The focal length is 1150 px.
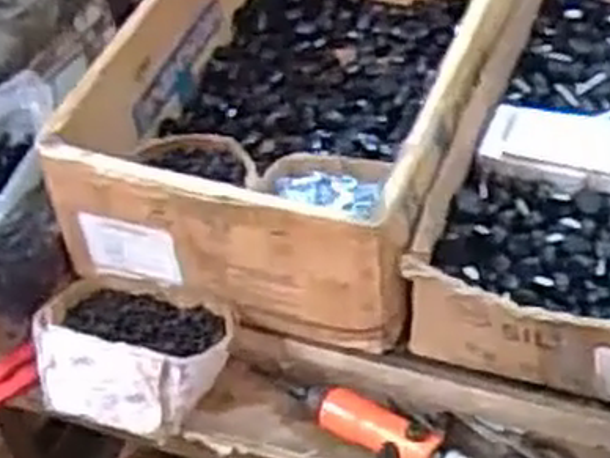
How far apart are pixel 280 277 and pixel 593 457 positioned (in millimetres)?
332

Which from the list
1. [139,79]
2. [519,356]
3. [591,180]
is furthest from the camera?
[139,79]

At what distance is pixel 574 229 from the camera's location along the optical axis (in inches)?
43.90

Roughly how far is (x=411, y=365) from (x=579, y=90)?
1.281 ft

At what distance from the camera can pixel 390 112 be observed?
1281 millimetres

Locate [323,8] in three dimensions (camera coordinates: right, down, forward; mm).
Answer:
(22, -272, 1415)

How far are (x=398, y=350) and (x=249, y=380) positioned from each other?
0.494ft

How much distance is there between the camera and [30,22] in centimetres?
124.8

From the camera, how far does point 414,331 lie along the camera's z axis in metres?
1.057

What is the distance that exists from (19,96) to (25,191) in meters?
0.129

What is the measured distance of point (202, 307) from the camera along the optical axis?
1.123m

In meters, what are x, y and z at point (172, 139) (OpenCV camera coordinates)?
(-0.140, -0.095, 1.217)

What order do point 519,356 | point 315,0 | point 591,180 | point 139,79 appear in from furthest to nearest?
point 315,0 → point 139,79 → point 591,180 → point 519,356

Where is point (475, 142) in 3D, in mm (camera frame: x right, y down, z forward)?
(167, -85, 1115)

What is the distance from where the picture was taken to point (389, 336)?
3.581ft

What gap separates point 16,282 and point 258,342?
0.254 m

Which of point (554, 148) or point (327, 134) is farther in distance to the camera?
point (327, 134)

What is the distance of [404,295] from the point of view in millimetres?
1029

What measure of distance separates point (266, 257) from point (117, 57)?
0.320 meters

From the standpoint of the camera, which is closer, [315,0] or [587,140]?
[587,140]

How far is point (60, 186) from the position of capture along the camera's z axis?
3.578ft

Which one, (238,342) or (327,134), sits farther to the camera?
(327,134)

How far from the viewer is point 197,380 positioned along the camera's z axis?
40.59 inches
